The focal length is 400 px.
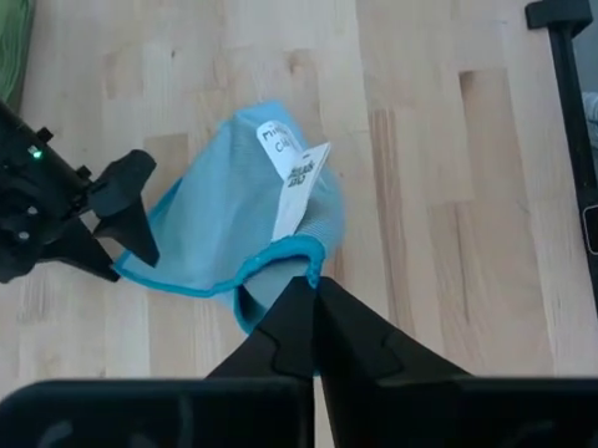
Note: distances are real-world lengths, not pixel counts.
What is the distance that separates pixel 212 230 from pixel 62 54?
11.01 inches

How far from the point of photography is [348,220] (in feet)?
1.316

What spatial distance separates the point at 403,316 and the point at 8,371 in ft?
1.324

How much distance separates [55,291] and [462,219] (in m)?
0.418

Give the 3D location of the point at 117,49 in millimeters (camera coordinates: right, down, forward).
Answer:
(-204, -197, 441)

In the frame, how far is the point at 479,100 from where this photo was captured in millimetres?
413

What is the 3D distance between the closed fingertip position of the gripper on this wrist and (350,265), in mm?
290

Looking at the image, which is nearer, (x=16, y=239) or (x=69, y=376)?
(x=16, y=239)

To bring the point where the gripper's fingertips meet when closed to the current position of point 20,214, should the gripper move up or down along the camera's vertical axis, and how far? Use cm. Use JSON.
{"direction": "up", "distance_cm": 2.7}

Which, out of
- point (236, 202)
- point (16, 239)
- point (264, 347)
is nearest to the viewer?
point (264, 347)

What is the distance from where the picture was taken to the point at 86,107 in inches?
17.04

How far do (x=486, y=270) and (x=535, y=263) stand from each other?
45 millimetres

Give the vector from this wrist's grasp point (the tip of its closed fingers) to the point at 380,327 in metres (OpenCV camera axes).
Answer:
(0.011, -0.001, -0.034)

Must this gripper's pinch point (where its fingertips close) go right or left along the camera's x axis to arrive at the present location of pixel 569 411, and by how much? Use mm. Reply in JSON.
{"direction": "right", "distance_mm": 20}

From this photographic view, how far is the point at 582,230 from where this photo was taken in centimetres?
38.9

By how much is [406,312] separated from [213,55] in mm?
334

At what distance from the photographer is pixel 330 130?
0.416 m

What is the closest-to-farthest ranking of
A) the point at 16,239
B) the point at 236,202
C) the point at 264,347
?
1. the point at 264,347
2. the point at 16,239
3. the point at 236,202

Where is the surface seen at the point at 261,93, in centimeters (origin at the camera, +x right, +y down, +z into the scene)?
(-4.1, -13.7, 42.5)

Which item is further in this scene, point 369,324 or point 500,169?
point 500,169

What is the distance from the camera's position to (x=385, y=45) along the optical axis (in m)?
0.426

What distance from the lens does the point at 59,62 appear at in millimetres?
443

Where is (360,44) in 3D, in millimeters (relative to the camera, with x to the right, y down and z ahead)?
(64, -189, 428)

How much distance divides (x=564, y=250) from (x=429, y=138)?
16.3 cm

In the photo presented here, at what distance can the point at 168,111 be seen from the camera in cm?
42.7

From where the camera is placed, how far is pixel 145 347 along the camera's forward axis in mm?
392

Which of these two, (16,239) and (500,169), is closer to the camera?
(16,239)
